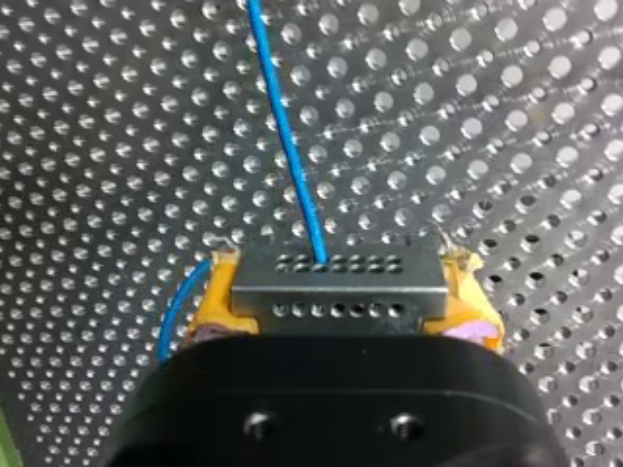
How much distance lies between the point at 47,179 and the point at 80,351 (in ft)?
0.419

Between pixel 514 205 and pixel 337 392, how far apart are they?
0.226 m

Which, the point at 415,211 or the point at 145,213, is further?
the point at 145,213

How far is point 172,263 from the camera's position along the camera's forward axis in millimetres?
369

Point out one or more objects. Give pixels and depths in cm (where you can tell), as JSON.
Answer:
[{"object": "grey metal connector", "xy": [335, 275], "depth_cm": 12.1}, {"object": "thin blue cable", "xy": [285, 127]}]

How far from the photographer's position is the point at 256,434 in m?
0.074

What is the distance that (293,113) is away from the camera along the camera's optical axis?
0.305 m

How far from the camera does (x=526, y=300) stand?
0.962ft

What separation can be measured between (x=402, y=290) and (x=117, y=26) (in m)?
0.273

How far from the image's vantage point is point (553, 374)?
0.302 metres

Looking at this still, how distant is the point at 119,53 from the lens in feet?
1.086

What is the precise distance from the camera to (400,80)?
0.916 feet

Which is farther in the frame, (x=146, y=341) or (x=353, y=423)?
(x=146, y=341)

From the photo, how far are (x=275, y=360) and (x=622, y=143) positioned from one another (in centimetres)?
22.9

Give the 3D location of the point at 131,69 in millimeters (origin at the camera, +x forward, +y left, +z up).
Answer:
(333, 100, 92)

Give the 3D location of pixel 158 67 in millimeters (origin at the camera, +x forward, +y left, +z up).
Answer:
(328, 84, 92)

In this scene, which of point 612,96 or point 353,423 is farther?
point 612,96

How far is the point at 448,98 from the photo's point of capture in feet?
0.899
